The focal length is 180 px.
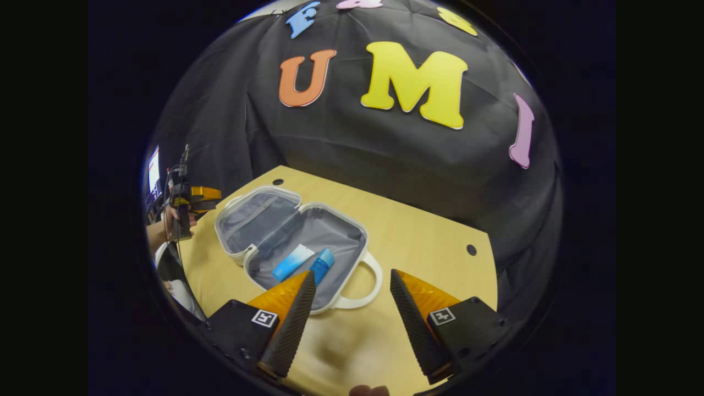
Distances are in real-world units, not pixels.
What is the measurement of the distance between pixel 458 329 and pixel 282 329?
0.09 m

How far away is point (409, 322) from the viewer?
3.64 inches

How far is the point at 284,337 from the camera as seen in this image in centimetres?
6.5

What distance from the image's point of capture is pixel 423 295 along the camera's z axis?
104 millimetres

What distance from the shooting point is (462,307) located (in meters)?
0.07

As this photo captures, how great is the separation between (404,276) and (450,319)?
7.0 cm

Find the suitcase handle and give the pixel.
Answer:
[363,300]

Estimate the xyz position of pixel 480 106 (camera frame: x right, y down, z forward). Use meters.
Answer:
(0.456, -0.426, 0.385)

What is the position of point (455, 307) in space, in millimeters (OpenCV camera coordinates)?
(59, 58, 74)

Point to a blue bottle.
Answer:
(322, 264)

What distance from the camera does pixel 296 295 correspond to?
10.9cm

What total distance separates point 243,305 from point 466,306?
0.12 m

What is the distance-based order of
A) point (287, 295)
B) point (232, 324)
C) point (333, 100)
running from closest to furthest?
point (232, 324) < point (287, 295) < point (333, 100)

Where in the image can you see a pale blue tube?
(293,261)

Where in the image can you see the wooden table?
(429, 237)

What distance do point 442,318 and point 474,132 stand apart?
0.68 m

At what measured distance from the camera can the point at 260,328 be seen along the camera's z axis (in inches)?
2.40

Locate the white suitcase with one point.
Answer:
(250, 256)

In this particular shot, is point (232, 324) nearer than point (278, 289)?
Yes

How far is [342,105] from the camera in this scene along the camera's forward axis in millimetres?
558

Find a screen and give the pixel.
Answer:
(154, 168)

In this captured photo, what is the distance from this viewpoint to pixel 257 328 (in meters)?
0.06

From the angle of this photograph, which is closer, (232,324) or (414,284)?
(232,324)
